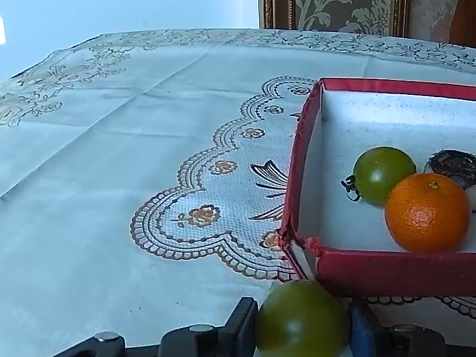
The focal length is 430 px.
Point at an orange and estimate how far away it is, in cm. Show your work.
Position in the image: (426, 210)
Endpoints: (384, 212), (470, 212)
Apparent span = 470 - 384 = 86 px
True span ≈ 4.2 cm
Distance = focal length * true span / apparent span = 430 * 4.2 / 86 = 21.0 cm
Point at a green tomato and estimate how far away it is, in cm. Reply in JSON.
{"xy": [302, 324], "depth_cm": 13.4}
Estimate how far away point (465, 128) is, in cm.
32.8
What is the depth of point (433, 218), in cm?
19.0
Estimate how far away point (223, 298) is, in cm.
18.5
